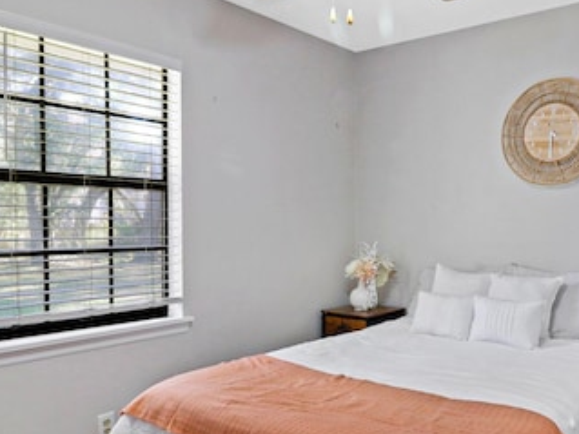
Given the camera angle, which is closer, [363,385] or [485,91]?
[363,385]

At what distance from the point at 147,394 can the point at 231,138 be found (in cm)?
169

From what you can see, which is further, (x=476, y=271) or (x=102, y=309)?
(x=476, y=271)

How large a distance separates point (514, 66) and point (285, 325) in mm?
2251

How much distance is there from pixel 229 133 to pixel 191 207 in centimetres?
53

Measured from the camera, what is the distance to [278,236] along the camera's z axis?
12.0 feet

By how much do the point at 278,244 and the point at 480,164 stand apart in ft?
4.72

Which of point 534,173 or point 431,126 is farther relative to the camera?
point 431,126

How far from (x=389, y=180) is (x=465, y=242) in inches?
30.9

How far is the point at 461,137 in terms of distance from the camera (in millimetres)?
3598

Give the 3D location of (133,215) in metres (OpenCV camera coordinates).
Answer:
(-0.78, 0.00, 3.07)

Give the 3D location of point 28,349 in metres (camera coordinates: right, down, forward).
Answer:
(-1.10, 0.59, 2.61)

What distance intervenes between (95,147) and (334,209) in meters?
1.74

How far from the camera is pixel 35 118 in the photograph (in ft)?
8.99

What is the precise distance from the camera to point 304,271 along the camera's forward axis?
3828mm

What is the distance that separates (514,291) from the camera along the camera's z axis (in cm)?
291

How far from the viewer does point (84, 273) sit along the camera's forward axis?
2874mm

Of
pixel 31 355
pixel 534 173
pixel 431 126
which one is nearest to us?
pixel 31 355

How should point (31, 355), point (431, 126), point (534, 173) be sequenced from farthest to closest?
1. point (431, 126)
2. point (534, 173)
3. point (31, 355)

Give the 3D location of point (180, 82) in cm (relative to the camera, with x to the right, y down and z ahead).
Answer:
(-56, -72, 321)

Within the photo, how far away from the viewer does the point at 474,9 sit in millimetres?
3258

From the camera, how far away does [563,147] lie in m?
3.06

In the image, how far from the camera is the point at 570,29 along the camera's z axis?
3.07 m
